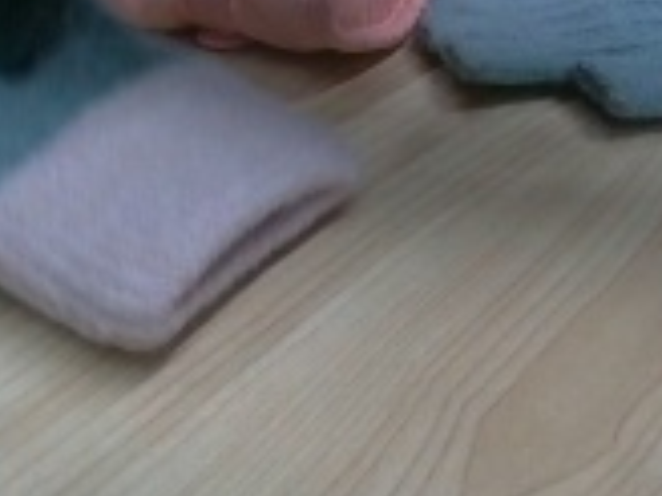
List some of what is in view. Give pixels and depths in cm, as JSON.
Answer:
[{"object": "grey glove", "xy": [34, 147], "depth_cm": 20.0}]

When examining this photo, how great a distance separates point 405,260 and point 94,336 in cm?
7.4

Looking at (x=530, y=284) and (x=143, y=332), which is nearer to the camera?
(x=143, y=332)

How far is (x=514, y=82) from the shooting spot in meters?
0.27

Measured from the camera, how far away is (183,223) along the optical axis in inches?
7.39

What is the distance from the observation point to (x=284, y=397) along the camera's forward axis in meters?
0.17

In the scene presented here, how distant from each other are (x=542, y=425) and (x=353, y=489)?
40 millimetres

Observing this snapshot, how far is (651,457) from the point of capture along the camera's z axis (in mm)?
161

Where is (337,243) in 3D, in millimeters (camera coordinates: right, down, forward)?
(1, -1, 214)

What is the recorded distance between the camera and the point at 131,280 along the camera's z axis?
0.586 ft

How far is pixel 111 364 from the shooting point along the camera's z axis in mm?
180

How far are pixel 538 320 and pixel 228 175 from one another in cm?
7.6

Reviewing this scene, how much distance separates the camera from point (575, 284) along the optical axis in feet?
0.66

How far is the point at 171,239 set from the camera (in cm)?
18.5

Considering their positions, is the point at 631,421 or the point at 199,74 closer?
the point at 631,421

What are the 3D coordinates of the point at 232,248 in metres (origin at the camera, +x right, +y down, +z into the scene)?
(-0.022, 0.000, 0.196)

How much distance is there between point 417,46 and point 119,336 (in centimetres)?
16.9

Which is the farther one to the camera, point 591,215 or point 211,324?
point 591,215
